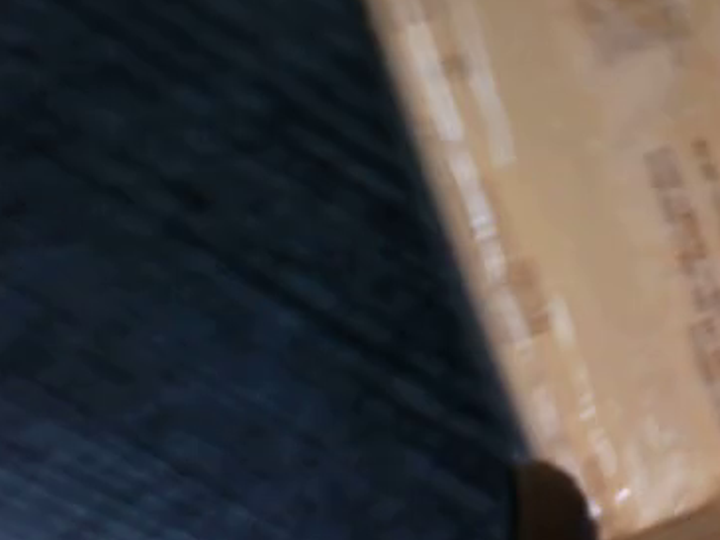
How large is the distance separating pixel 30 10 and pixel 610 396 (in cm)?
11.2

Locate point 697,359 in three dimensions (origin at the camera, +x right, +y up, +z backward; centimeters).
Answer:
(5.7, -1.5, -20.4)

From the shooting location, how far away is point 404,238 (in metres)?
0.195

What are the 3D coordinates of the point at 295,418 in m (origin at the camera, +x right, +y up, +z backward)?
(-0.010, -0.024, -0.195)

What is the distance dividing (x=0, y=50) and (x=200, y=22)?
0.101ft

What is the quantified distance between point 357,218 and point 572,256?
0.119ft

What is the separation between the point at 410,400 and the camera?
0.648 ft

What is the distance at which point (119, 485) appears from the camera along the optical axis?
19.1cm

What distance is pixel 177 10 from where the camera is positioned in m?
0.187

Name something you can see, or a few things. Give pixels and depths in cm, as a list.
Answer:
- bar (600, 123): 19.7 cm

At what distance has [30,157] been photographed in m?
0.185

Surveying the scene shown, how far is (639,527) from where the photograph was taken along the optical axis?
0.205 metres

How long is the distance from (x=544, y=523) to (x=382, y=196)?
0.323 feet

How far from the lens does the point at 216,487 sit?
193mm

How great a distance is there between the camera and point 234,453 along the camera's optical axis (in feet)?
0.635
